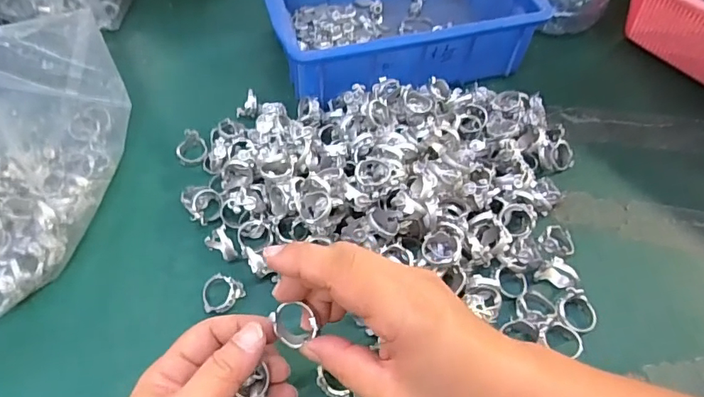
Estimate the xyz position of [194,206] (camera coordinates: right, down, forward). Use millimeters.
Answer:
(-121, 6, 365)

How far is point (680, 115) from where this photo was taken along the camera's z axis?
0.464m

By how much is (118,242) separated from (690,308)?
0.414 metres

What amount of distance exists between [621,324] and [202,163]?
13.23 inches

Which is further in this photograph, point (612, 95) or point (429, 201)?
point (612, 95)

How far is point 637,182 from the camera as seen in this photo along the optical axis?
41.9 cm

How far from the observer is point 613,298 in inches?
13.87

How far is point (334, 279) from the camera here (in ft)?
0.700

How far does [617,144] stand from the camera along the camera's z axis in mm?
441

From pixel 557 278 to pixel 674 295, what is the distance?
0.262 ft

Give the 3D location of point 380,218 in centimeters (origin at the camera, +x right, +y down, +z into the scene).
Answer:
(1.9, 1.4, 34.9)

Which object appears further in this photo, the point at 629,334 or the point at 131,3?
the point at 131,3

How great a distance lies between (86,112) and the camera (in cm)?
40.7

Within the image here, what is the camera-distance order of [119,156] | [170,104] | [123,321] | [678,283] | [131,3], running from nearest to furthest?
[123,321]
[678,283]
[119,156]
[170,104]
[131,3]

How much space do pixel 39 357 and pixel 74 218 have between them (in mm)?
102

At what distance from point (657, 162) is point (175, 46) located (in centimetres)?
47.4

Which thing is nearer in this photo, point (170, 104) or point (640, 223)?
point (640, 223)

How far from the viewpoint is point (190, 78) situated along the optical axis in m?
0.473

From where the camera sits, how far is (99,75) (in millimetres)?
413

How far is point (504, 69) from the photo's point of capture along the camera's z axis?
478 millimetres

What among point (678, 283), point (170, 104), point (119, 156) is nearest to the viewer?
point (678, 283)

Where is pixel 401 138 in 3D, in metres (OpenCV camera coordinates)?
(0.036, -0.045, 0.367)

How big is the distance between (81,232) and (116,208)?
0.103 feet
